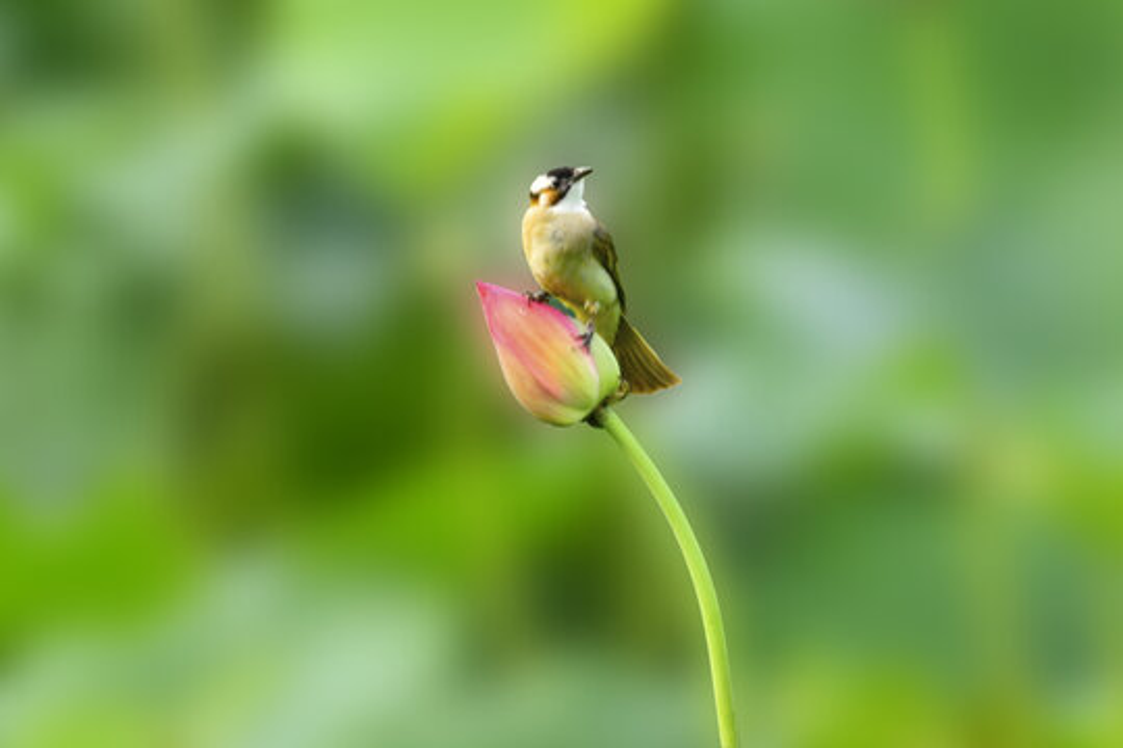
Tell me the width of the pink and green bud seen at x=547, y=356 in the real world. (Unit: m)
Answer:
0.06 m.
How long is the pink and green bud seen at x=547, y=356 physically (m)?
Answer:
0.11 m.
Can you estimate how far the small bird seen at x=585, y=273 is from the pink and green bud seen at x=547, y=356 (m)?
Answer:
0.18 m.
